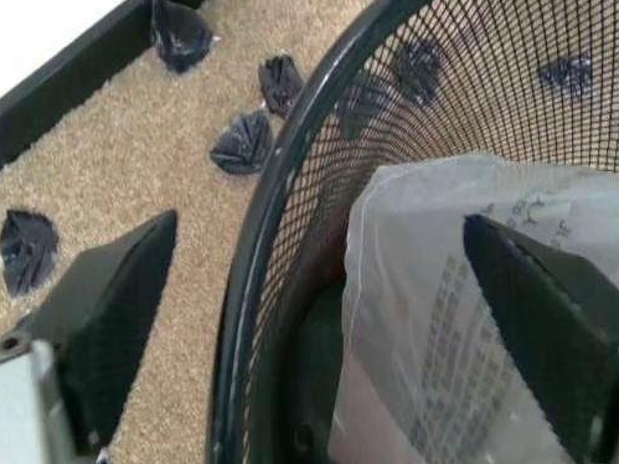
### Before the grasp: does the garbage bag at pixel (181, 34) fit within a 3 centimeters grip aperture?
No.

### Guess how far the garbage bag at pixel (181, 34) is from the lens. [cm]
38.6

